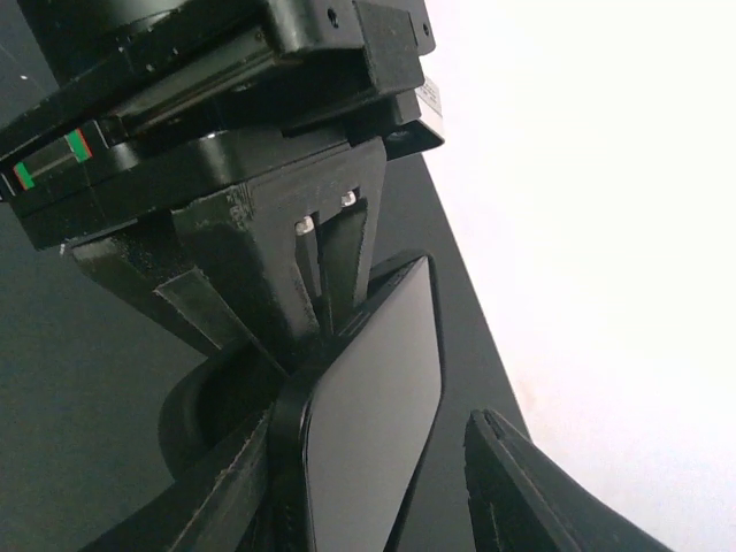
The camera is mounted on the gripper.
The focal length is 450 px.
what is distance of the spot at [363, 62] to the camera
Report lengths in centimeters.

8.0 centimeters

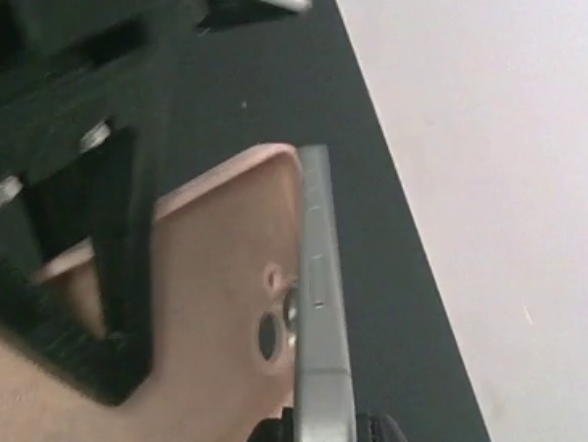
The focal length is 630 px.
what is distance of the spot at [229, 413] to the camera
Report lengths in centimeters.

17.3 centimeters

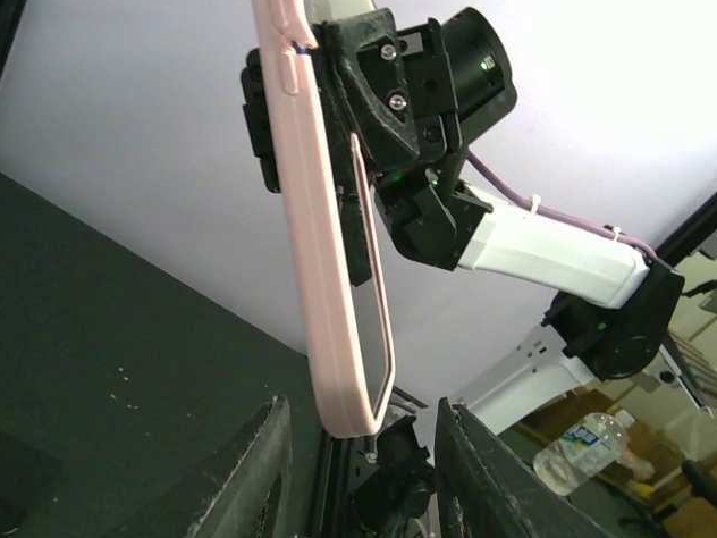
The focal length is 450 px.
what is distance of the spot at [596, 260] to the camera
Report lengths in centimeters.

37.3 centimeters

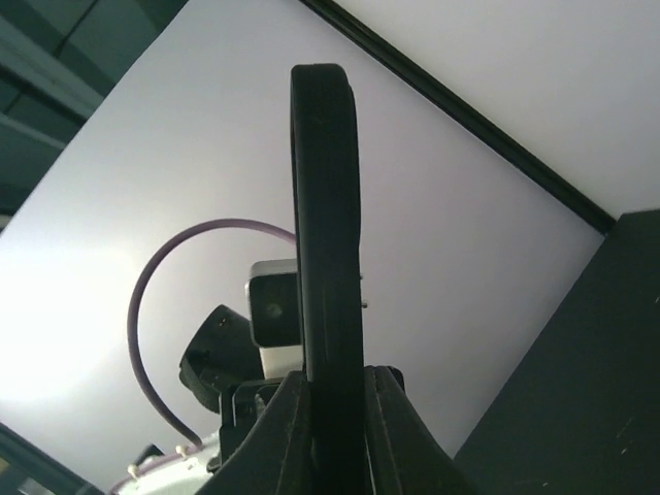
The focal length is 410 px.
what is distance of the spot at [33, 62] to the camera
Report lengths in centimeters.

218.7 centimeters

